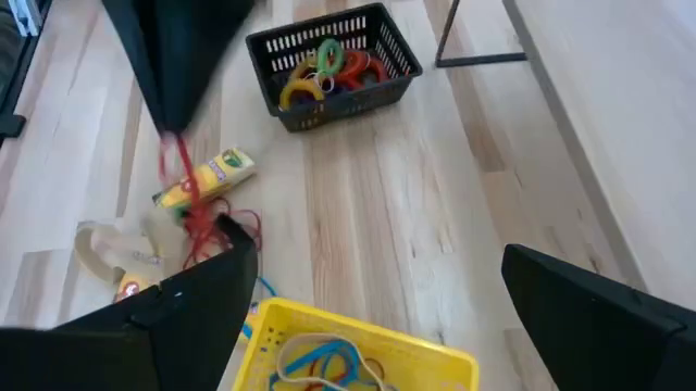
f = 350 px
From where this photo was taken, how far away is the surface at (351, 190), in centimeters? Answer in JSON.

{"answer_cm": 35.1}

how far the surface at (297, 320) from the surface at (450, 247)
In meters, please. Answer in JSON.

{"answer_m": 0.153}

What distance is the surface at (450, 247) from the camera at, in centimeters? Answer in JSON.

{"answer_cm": 32.6}

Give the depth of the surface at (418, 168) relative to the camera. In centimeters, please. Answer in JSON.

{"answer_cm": 36.2}

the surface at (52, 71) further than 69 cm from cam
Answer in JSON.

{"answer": false}

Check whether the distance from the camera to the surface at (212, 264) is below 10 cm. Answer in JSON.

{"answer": true}

